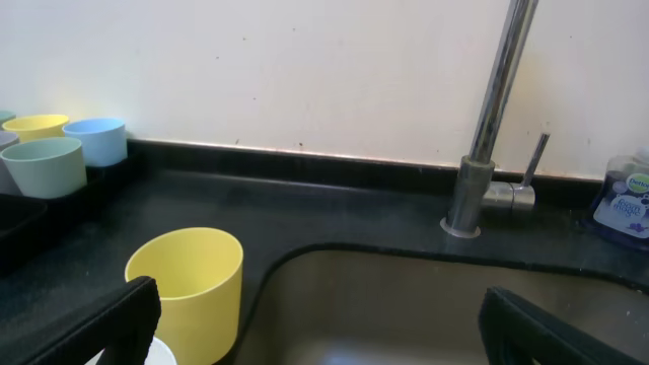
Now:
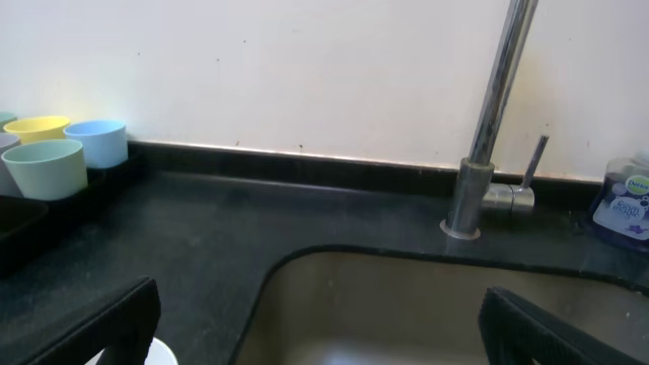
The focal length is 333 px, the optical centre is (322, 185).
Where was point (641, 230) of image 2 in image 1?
[642, 228]
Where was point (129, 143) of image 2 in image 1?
[128, 141]
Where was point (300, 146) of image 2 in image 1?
[300, 144]
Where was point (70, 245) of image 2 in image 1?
[69, 244]
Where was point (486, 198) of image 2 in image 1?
[486, 196]
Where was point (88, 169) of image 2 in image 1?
[87, 168]
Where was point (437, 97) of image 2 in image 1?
[437, 95]
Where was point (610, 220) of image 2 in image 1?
[611, 218]
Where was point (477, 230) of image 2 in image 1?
[477, 229]
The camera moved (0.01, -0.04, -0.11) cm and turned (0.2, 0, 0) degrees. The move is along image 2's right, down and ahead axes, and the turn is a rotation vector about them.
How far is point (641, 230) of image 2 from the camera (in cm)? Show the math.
Same point in image 1: (642, 228)
Lens distortion: small
Corrected for the turn = (642, 228) rotated by (-0.2, 0, 0) degrees = (642, 229)
Disparity in x = 642 - 641 = 1 px, too small to triangulate
Depth ≈ 38.6 cm
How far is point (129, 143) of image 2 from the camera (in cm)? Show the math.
Same point in image 1: (128, 141)
Lens distortion: small
Corrected for the turn = (128, 141) rotated by (-0.2, 0, 0) degrees = (128, 142)
Disparity in x = 128 - 129 = -1 px, too small to triangulate
Depth ≈ 51.1 cm
